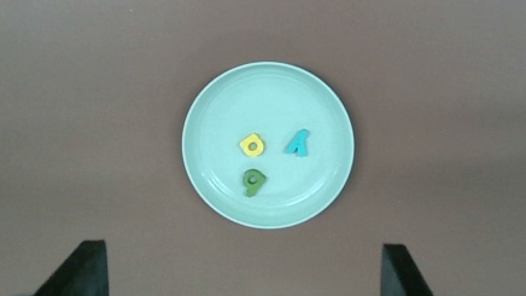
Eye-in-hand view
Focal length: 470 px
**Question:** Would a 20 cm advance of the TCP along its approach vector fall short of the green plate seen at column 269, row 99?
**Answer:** yes

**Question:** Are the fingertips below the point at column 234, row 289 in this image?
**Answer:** no

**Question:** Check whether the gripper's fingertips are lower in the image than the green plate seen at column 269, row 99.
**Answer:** yes

